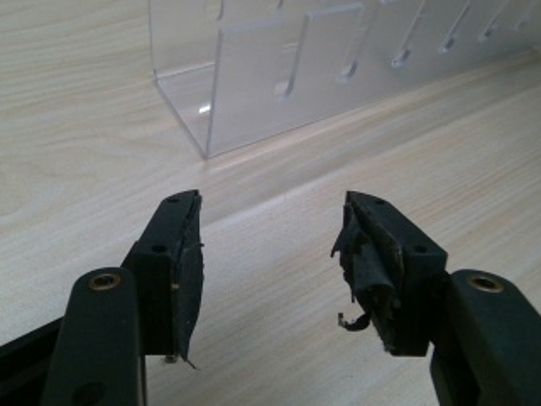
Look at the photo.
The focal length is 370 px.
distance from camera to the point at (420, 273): 7.7 centimeters.
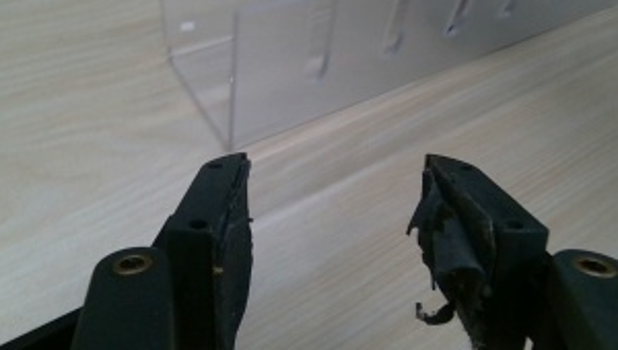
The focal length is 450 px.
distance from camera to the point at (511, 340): 8.1 centimeters.
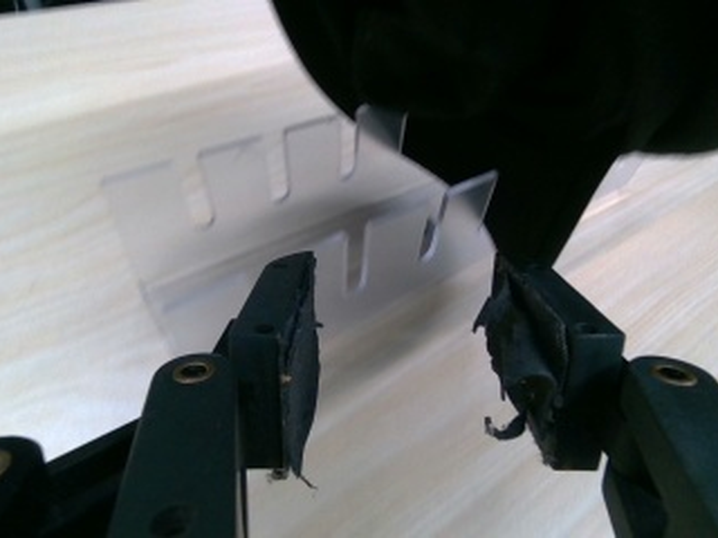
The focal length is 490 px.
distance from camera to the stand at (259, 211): 23.3 centimeters.
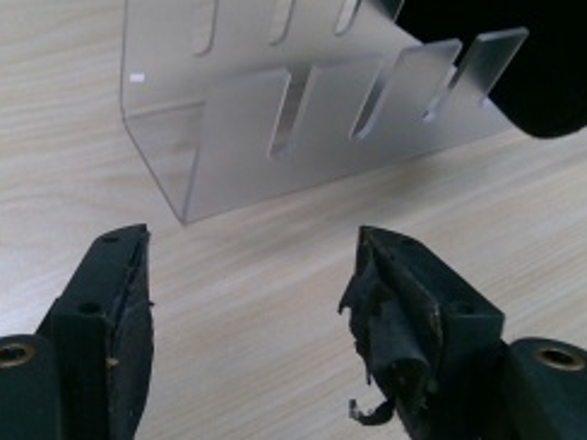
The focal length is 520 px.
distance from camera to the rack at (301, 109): 18.4 centimeters.
